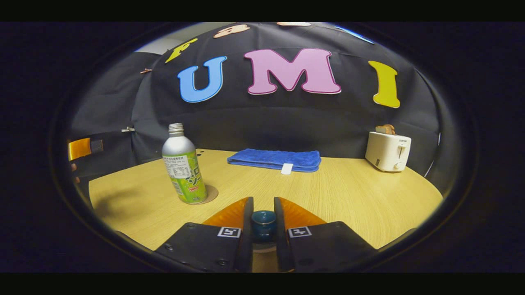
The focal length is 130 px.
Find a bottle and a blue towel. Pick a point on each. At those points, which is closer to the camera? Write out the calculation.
Bottle: at (179, 156), depth ≈ 16.9 cm
Blue towel: at (256, 158), depth ≈ 45.7 cm
Comparison: 16.9 < 45.7
Answer: bottle
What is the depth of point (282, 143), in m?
0.52
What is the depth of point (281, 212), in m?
0.11
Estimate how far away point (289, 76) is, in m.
0.35
